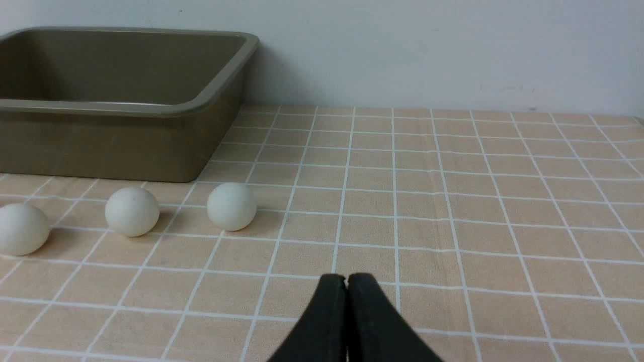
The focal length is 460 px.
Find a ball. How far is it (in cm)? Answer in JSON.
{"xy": [231, 205], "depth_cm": 36.4}
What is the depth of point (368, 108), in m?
0.59
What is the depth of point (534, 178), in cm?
45.8
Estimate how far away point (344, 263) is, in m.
0.35
